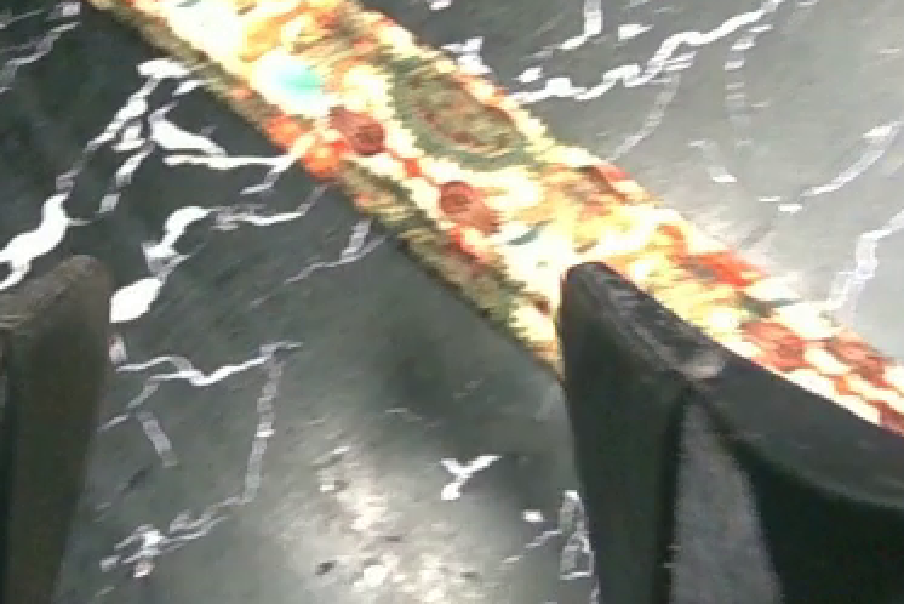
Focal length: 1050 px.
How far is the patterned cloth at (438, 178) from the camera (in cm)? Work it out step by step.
Actual size ≈ 4.8 cm
Edges: (398, 237), (500, 90)
Apparent size = √((500 − 398)² + (237 − 90)²) = 179 px
Depth = focal length × actual size ÷ apparent size = 1050 × 4.8 ÷ 179 = 28.2 cm
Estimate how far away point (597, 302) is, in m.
0.12
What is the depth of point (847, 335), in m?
0.26
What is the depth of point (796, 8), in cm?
27.5
